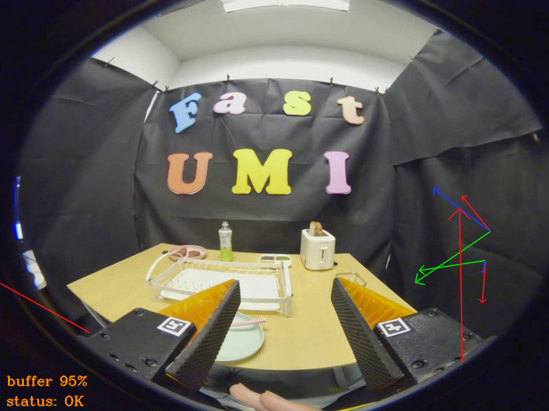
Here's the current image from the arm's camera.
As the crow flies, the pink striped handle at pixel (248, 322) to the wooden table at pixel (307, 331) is 0.14 meters.
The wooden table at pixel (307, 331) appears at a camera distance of 0.32 meters.
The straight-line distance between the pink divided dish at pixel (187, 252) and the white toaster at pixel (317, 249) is 0.68 meters.
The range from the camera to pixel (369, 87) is 1.03 meters.
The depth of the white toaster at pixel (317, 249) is 0.74 meters.
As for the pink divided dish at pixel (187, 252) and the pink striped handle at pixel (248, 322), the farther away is the pink divided dish.
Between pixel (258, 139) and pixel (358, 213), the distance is 0.82 meters.
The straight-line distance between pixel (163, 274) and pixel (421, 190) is 1.26 meters.
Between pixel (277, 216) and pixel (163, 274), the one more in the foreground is pixel (163, 274).
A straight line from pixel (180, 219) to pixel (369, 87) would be 1.80 meters long.
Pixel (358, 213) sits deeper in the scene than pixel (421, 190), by 0.32 meters.
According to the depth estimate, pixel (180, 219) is 1.06 meters from the camera.
